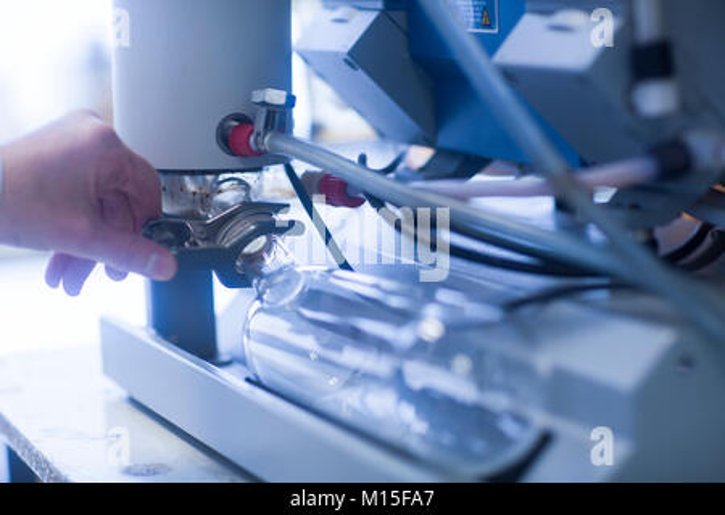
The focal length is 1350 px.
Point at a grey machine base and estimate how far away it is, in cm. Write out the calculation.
Position in the image: (244, 414)
Edges: (102, 346), (443, 478)
Size in pixels = sqrt((443 - 102)**2 + (478 - 346)**2) = 366 px
Real size ~ 26.3 cm
Distance = focal length * real size / size in pixels = 1350 * 26.3 / 366 = 97.0 cm
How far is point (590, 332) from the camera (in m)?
0.820
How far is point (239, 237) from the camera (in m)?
1.030
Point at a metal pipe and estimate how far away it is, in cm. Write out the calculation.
Position in the image: (455, 206)
Edges: (265, 139), (622, 271)
Size in pixels = sqrt((622 - 265)**2 + (271 - 139)**2) = 381 px
Real size ~ 24.6 cm
Distance = focal length * real size / size in pixels = 1350 * 24.6 / 381 = 87.2 cm
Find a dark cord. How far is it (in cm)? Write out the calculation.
Position in the image: (316, 219)
Edges: (285, 164), (348, 271)
Size in pixels = sqrt((348 - 285)**2 + (271 - 164)**2) = 124 px
Real size ~ 10.0 cm
Distance = focal length * real size / size in pixels = 1350 * 10.0 / 124 = 108.9 cm
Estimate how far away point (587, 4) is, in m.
0.904
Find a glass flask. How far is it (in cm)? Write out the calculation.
Position in the image: (387, 362)
Edges: (239, 266), (538, 440)
Size in pixels = sqrt((538 - 239)**2 + (440 - 266)**2) = 346 px
Real size ~ 24.6 cm
Distance = focal length * real size / size in pixels = 1350 * 24.6 / 346 = 96.0 cm
